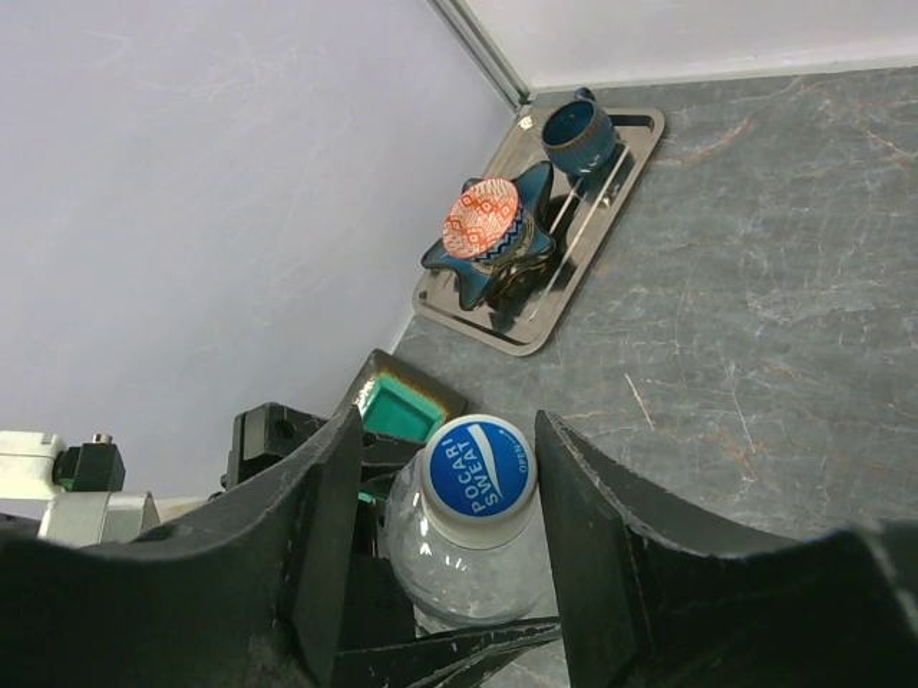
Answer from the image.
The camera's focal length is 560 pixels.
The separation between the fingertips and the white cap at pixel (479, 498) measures 2.2 cm.
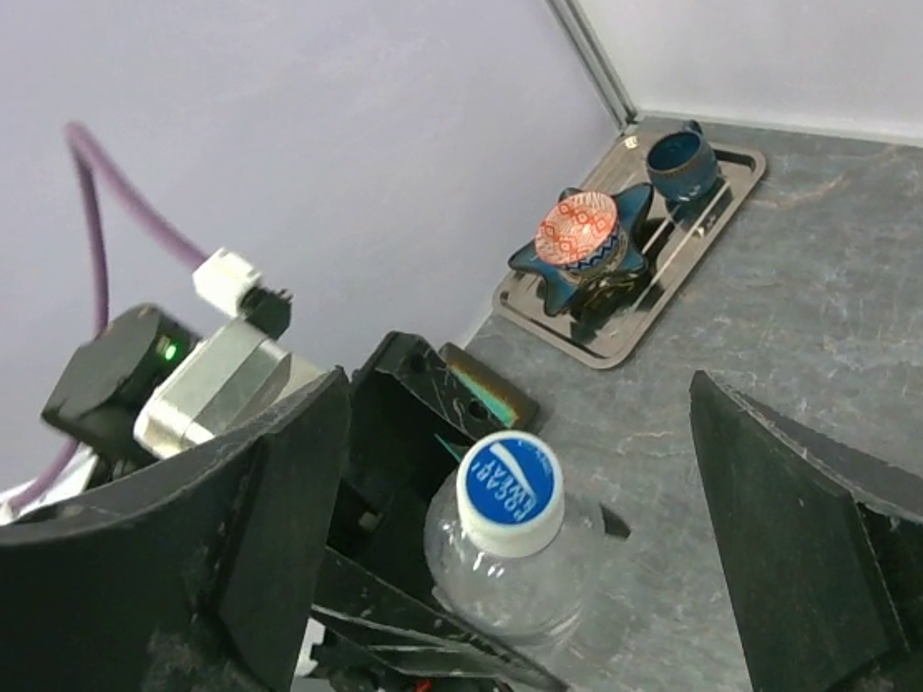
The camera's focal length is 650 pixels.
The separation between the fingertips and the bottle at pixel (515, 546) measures 5.8 cm.
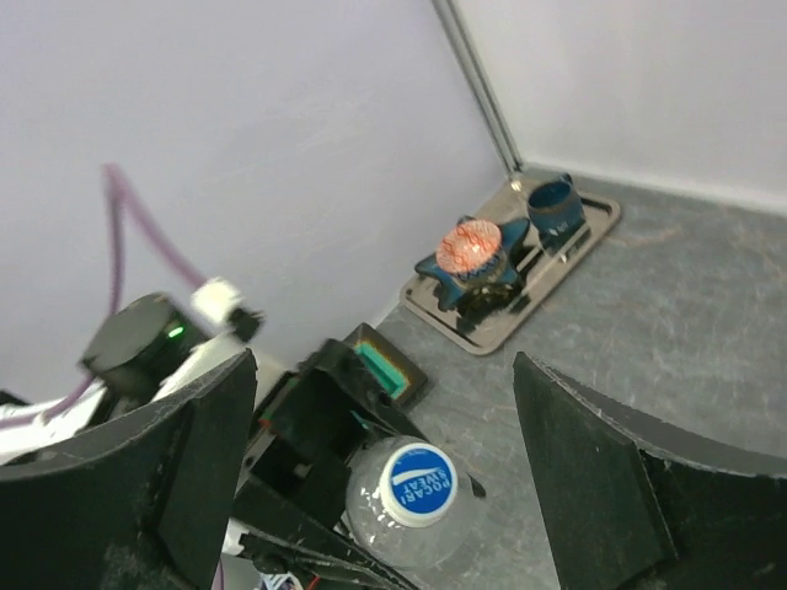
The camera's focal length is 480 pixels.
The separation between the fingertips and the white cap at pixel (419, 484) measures 6.6 cm.
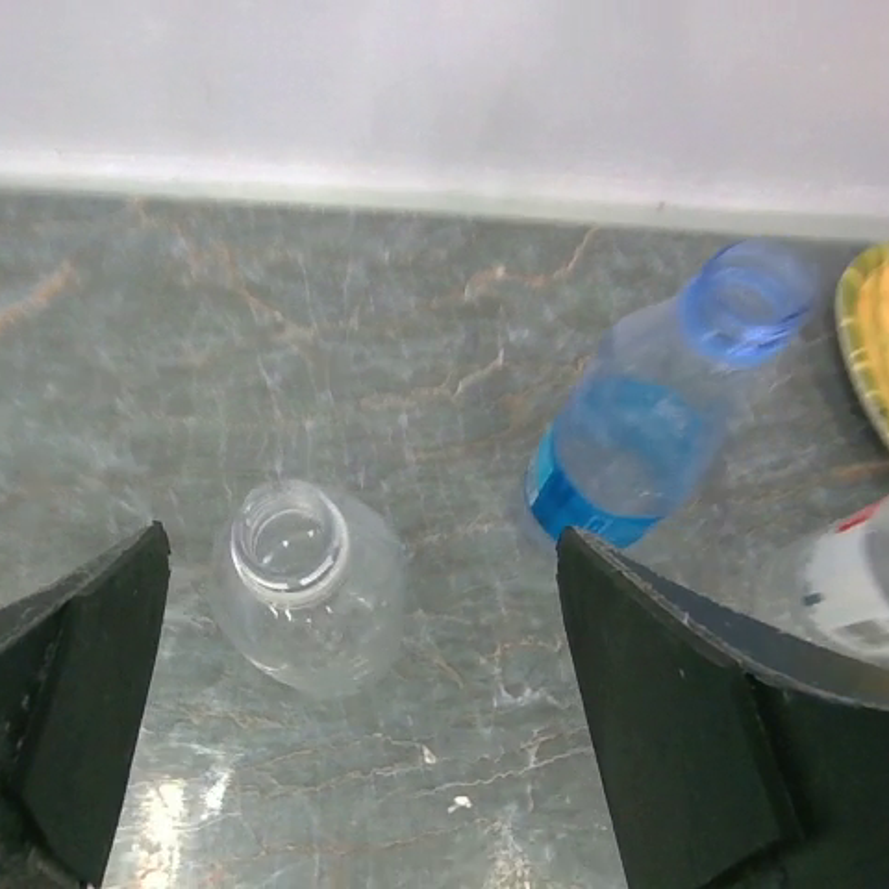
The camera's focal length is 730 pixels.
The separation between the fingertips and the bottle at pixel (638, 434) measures 14.0 cm.
